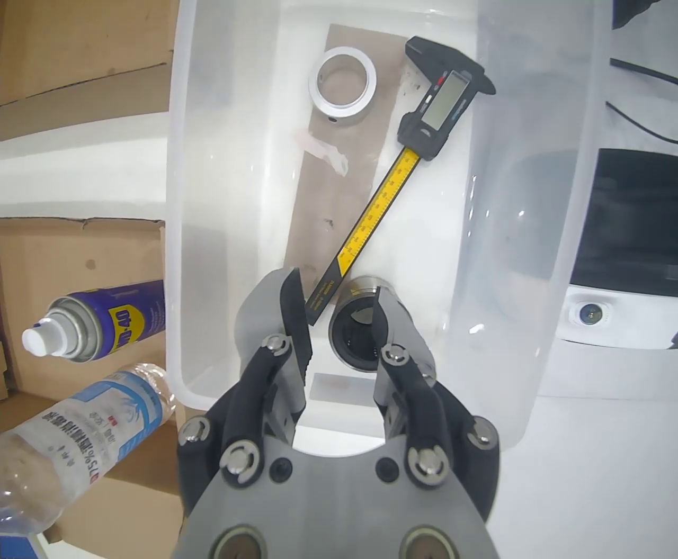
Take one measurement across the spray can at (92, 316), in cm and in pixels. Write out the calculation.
Actual span ≈ 4.3 cm
Opposite edges: (89, 290), (99, 358)
Span in the image = √((99 - 89)² + (358 - 290)²) = 69 px
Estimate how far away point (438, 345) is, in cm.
22.1
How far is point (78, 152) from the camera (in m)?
0.222
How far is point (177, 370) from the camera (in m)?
0.139
